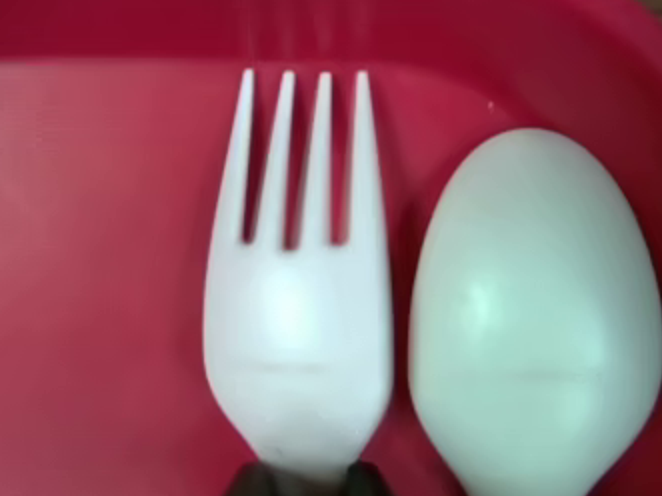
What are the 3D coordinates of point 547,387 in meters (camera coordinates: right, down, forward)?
(0.027, 0.018, 0.083)

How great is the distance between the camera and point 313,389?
8.6cm

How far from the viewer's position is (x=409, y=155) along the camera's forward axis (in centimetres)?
9.5

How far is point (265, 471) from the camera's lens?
0.285 feet

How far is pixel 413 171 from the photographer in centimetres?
9.5

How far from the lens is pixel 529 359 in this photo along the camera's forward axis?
0.083 metres

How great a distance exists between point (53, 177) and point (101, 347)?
26 millimetres

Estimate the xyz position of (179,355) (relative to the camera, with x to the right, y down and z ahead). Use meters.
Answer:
(-0.023, 0.016, 0.098)

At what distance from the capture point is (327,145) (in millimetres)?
89

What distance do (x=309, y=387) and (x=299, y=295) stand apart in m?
0.012

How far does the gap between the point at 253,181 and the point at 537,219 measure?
38 mm

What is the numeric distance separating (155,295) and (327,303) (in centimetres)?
2.8

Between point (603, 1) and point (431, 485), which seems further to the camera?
point (431, 485)

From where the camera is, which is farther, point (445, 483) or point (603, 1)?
point (445, 483)

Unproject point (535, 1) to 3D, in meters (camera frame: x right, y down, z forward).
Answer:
(0.025, -0.030, 0.079)

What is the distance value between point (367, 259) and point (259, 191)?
18 mm

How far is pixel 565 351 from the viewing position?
0.082 meters

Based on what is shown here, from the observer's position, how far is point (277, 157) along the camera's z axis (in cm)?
8.9

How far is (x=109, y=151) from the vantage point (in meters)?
0.094

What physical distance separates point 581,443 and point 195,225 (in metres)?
0.060
